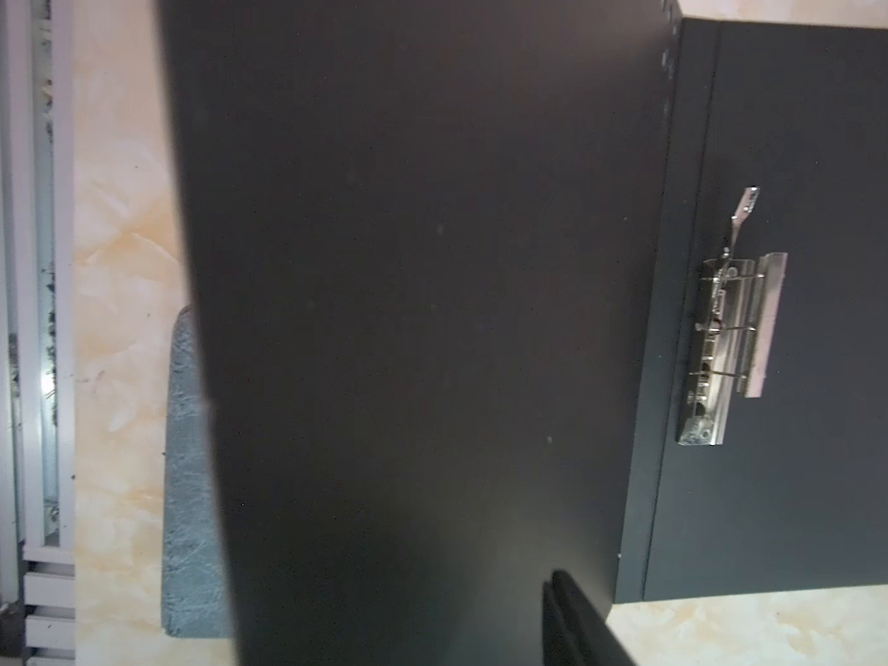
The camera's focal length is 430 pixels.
**If the grey block at (195, 578) were pushed to the right in the image, would it end up nearer the photo's centre?**
yes

**Which direction in the picture, left or right, would the grey block at (195, 578) travel if it were pushed directly toward the gripper?**
right

**Should a centred tool travel towards or away from the right side of the frame to grab the metal clip?**
towards

**Scanning the photo from top to bottom, do you reach the metal clip before the grey block at (195, 578)?**
yes

**If the gripper pushed the metal clip sideways away from itself, which way would the metal clip slide, left or right, from the camera's view?**
right

